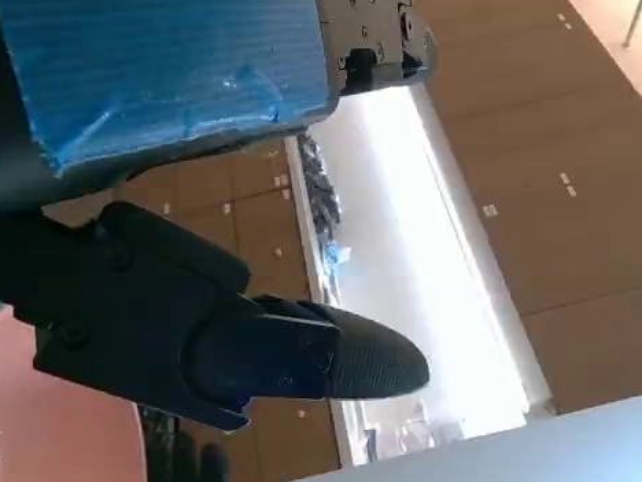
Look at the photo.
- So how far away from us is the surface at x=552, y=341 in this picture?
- about 155.3 cm
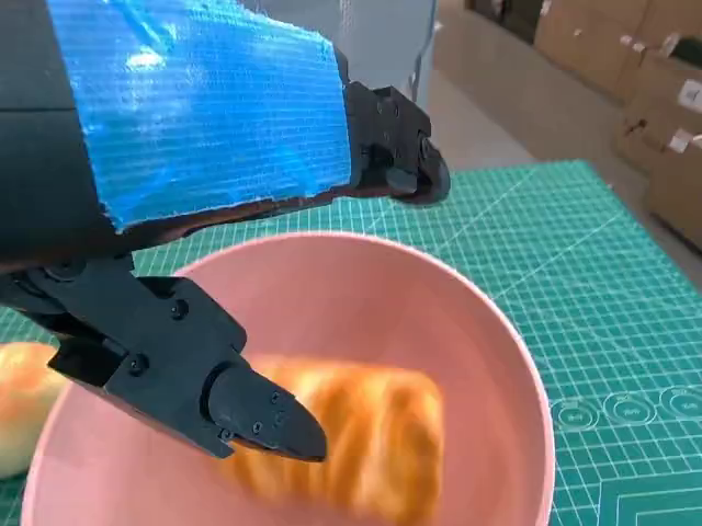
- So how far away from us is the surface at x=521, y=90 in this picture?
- about 184.2 cm
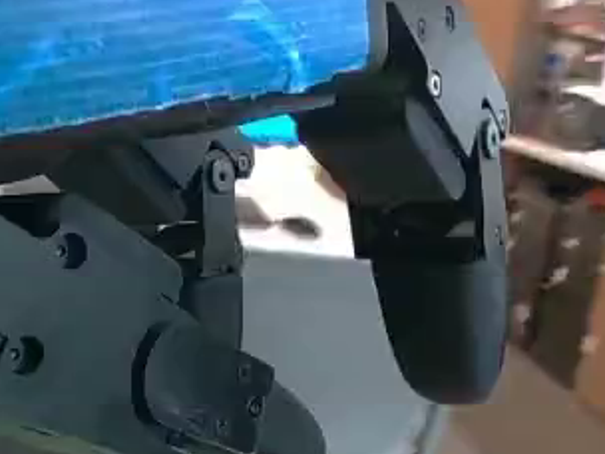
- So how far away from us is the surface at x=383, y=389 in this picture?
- about 104.1 cm
